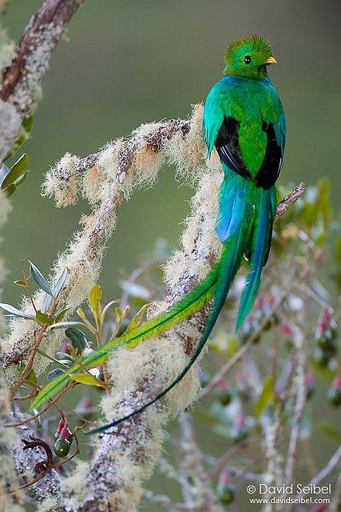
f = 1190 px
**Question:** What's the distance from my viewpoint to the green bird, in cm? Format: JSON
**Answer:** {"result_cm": 154}

